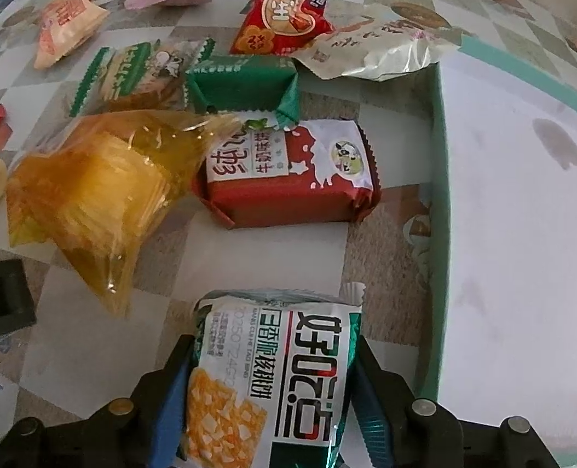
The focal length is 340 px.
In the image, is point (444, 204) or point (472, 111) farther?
point (472, 111)

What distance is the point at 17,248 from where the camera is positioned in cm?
13.0

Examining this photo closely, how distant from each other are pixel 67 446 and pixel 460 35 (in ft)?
0.747

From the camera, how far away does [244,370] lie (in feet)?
0.303

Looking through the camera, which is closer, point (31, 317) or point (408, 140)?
point (31, 317)

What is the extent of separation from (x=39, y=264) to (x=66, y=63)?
0.526 ft

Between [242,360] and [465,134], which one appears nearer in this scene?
[242,360]

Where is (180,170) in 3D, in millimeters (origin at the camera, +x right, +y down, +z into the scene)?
(-33, -20, 99)

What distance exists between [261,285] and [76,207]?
7.5 cm

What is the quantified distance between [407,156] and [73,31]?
0.234m

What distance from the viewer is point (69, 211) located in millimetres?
81

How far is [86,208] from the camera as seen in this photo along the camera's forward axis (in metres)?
0.081

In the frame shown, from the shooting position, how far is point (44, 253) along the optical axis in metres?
0.130

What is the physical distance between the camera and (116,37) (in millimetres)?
195

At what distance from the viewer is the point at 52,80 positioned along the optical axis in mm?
178

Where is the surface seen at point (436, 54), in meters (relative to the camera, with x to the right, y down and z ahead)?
(0.076, -0.092, 0.142)

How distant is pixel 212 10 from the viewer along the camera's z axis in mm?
206

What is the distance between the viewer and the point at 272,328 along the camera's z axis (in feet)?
0.324

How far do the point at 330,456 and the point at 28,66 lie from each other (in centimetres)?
32.1

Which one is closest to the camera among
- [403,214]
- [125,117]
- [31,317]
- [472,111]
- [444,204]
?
[31,317]

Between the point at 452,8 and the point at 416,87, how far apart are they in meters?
0.154

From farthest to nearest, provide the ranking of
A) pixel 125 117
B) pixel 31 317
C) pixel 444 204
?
pixel 444 204
pixel 125 117
pixel 31 317

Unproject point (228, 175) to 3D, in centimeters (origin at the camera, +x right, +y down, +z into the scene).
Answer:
(-2.2, -2.1, 12.0)
